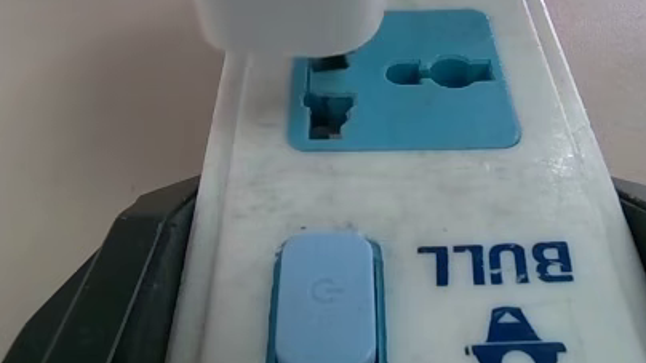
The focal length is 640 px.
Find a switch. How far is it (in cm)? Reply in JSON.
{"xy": [323, 336], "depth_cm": 7.0}
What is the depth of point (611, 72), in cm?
15.2
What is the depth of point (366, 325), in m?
0.070
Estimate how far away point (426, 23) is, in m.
0.112
